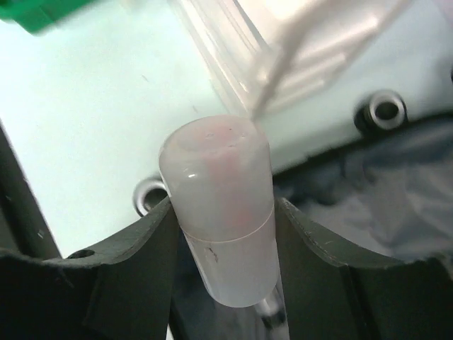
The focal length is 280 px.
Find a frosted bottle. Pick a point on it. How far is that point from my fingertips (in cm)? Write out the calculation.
Where the fingertips would meet: pixel (227, 203), depth ≈ 14.9 cm
Frosted bottle: pixel (220, 213), depth ≈ 11.8 cm
Ahead = object depth − fingertip depth = 11.8 − 14.9 = -3.1 cm
Right of the fingertips ≈ -0.3 cm
Down from the fingertips ≈ 0.1 cm
Distance = √(ahead² + right² + down²) = √((-3.1)² + (-0.3)² + 0.1²) = 3.1 cm
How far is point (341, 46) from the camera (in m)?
0.285
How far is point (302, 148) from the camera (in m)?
0.409
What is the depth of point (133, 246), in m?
0.083
